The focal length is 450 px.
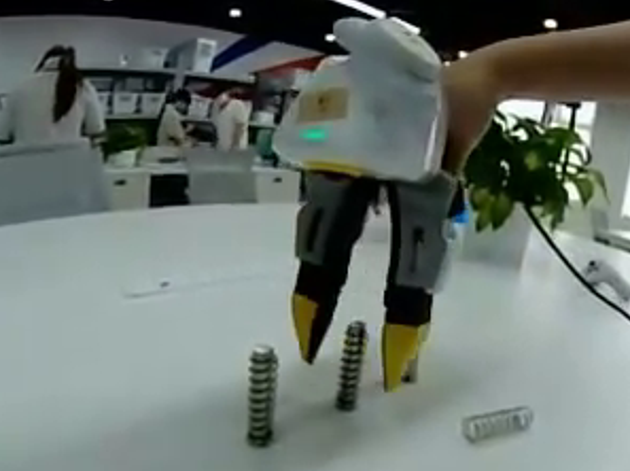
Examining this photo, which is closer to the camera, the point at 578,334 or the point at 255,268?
the point at 578,334

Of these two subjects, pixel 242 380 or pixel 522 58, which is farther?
pixel 242 380

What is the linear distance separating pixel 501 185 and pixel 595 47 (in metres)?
0.603

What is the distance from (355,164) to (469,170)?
2.255 ft

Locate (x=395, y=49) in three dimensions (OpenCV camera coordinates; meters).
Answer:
(0.030, -0.079, 0.174)

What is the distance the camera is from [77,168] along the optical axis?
1.119m

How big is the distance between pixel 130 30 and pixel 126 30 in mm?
58

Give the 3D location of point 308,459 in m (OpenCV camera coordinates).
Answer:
(-0.006, 0.121, 0.224)

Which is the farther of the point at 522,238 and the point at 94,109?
the point at 94,109

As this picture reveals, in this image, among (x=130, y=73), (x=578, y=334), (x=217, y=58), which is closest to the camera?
(x=578, y=334)

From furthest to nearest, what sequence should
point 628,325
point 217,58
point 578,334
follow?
point 217,58
point 628,325
point 578,334

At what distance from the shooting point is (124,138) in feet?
11.144

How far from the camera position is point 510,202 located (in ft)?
2.614

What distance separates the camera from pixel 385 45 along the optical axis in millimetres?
175

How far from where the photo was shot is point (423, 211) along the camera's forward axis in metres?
0.240

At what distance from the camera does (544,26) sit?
435.0 cm

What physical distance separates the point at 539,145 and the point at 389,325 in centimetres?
67.3

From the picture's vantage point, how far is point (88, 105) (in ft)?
7.071

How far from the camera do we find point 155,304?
43.9 cm

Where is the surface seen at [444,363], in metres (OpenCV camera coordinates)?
(0.110, 0.108, 0.359)

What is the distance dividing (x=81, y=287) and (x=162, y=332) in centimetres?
17.5

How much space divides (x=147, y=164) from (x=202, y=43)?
2850 mm

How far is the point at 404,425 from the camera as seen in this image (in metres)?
0.263
